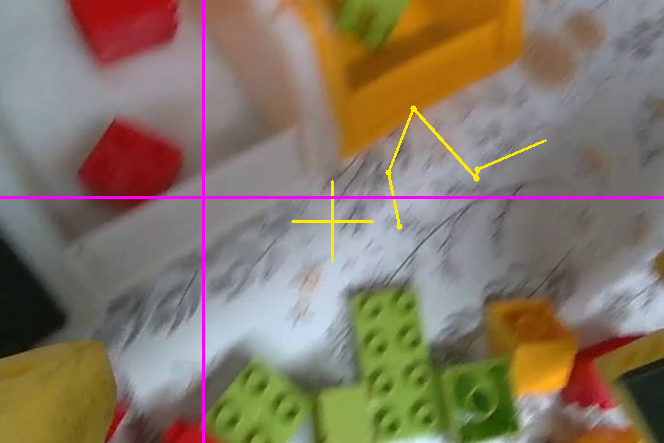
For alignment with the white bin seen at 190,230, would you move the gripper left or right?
left
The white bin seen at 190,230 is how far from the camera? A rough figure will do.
23 centimeters
